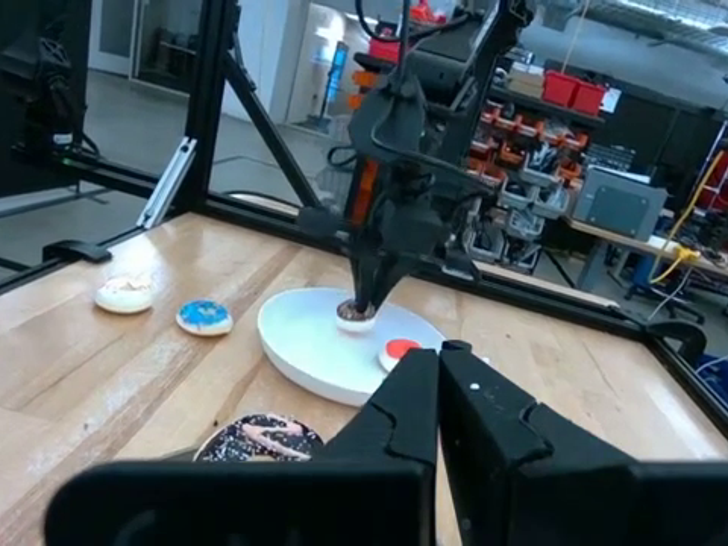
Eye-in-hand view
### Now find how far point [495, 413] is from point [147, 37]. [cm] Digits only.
522.5

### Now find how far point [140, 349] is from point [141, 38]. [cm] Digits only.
489.8

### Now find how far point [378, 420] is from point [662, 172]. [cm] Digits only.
404.9

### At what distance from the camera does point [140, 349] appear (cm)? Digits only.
40.2

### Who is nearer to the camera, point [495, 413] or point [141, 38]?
point [495, 413]

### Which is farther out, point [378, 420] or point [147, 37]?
point [147, 37]

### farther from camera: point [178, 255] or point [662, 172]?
point [662, 172]

